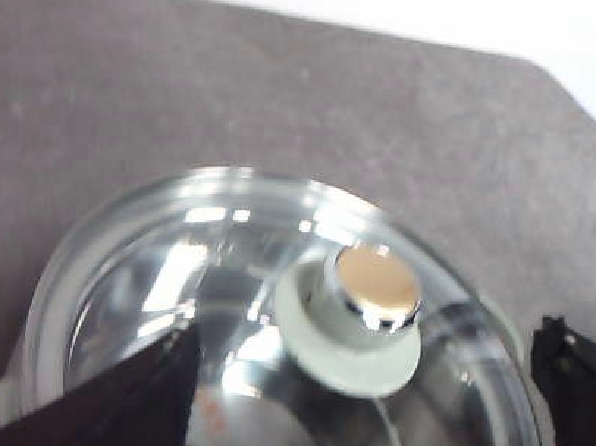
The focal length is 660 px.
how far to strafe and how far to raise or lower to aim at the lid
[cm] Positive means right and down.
(-0.4, 18.9)
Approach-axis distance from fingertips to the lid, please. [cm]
21.2
